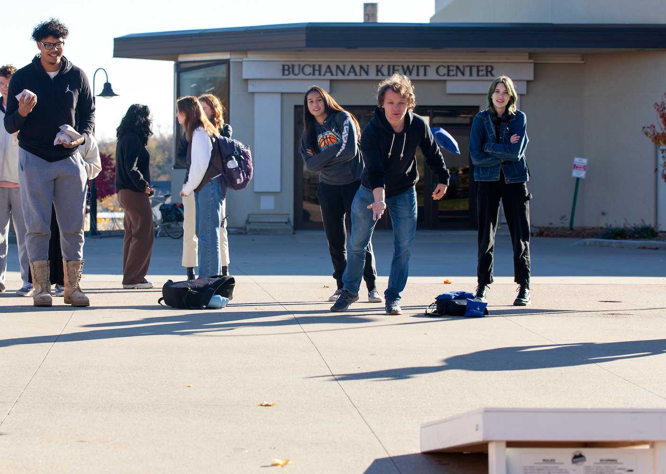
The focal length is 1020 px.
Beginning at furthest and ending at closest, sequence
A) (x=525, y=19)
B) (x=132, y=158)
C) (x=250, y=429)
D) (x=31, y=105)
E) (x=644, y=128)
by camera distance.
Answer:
(x=525, y=19), (x=644, y=128), (x=132, y=158), (x=31, y=105), (x=250, y=429)

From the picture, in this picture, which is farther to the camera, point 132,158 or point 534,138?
point 534,138

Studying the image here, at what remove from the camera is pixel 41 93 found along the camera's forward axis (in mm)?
8410

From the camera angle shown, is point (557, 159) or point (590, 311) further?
point (557, 159)

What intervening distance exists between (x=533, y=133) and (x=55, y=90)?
16332 mm

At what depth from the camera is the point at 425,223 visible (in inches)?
913

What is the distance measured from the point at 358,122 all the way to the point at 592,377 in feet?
58.8

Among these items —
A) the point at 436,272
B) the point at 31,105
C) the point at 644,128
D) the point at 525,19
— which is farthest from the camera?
the point at 525,19

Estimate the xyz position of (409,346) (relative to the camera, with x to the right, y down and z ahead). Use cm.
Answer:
(51, 73, 683)

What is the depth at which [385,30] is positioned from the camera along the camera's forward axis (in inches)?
845

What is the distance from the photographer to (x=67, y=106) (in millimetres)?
8453

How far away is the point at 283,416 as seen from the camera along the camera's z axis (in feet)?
15.6

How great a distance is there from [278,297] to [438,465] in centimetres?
587

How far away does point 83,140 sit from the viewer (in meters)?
8.43

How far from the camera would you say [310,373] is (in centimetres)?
584

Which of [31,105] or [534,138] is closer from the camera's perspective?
[31,105]

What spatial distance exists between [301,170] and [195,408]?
59.4 feet

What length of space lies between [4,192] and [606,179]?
53.5 ft

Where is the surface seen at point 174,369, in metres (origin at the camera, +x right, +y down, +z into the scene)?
(-0.92, 0.77, 5.87)

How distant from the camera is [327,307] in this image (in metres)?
8.99

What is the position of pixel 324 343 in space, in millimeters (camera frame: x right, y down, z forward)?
(-61, 727, 6924)

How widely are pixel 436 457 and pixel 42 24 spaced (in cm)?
561

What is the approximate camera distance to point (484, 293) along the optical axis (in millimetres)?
9345
